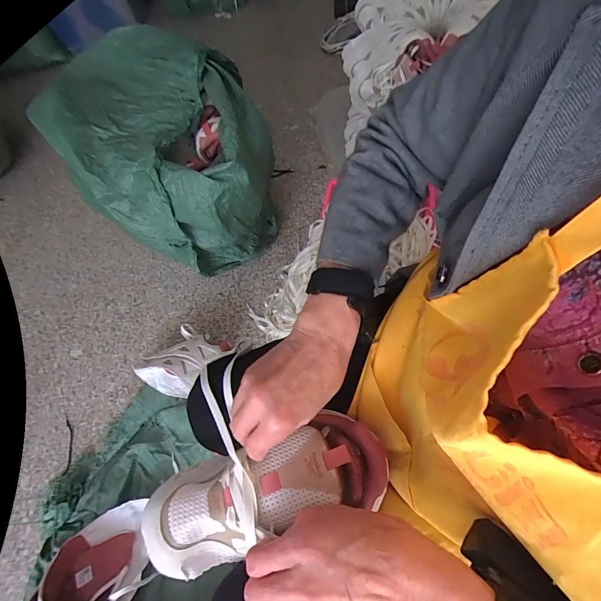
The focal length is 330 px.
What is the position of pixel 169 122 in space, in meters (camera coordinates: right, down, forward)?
(-0.249, -0.340, 0.631)

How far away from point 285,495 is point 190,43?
72.5cm

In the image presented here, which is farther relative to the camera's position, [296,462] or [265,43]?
[265,43]

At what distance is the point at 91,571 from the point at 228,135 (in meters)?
0.789

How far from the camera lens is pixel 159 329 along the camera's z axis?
33.48 inches

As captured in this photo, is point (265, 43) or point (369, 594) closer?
point (369, 594)

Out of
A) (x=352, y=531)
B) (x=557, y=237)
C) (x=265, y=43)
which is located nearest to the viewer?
(x=557, y=237)

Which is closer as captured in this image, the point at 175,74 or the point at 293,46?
the point at 175,74

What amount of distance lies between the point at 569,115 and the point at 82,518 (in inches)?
35.86

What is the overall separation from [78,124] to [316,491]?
73.7 centimetres

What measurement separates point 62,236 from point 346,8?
0.993m

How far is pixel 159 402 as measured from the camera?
76.1 cm

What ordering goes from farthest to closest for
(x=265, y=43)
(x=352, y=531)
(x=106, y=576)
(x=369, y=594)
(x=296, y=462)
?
(x=265, y=43)
(x=106, y=576)
(x=296, y=462)
(x=352, y=531)
(x=369, y=594)

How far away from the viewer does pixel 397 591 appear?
0.671 feet

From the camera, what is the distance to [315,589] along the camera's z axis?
0.681 ft

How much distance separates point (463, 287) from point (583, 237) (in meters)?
0.089

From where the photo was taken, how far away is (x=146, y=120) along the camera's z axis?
637 mm

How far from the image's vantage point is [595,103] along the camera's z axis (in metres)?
0.156

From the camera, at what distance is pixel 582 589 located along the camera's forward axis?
0.175 m

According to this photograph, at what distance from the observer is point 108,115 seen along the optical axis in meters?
0.636

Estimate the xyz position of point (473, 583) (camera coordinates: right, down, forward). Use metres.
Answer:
(0.104, 0.171, 0.200)

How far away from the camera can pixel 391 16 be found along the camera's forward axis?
620mm

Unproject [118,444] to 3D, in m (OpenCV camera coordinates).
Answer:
(-0.396, 0.313, 0.720)
